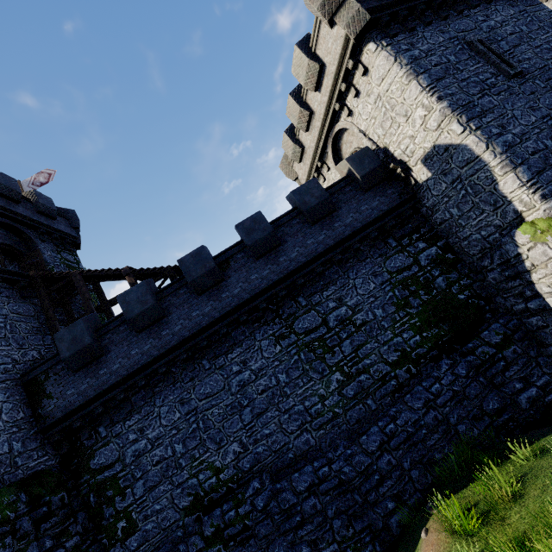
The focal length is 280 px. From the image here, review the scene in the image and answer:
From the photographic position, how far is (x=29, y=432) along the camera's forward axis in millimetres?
10914

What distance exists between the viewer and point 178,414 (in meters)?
11.5

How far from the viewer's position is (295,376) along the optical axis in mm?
11562

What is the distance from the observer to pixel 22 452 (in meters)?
10.3

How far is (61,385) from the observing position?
11.6 meters

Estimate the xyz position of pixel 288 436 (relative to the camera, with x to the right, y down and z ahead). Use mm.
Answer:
(498, 6411, 11000)

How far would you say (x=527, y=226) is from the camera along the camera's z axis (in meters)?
9.19

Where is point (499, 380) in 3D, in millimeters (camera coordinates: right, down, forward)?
(8483, 3972, 10461)

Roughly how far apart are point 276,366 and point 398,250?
760cm

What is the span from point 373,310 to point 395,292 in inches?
49.3

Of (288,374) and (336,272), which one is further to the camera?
(336,272)

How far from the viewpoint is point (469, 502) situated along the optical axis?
24.1 feet

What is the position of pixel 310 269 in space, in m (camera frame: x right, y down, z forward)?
(1.55, -0.29, 12.27)

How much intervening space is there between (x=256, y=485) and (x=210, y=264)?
8.79 meters

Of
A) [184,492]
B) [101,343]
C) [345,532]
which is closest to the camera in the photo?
[345,532]

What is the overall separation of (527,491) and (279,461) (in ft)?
24.7

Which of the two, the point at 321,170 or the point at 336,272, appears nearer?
the point at 336,272

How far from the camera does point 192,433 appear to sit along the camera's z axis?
37.0ft

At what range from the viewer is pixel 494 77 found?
1086 cm

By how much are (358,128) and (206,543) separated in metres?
18.6

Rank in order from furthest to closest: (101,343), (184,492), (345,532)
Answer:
(101,343) > (184,492) > (345,532)

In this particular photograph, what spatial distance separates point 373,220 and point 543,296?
6.49 meters
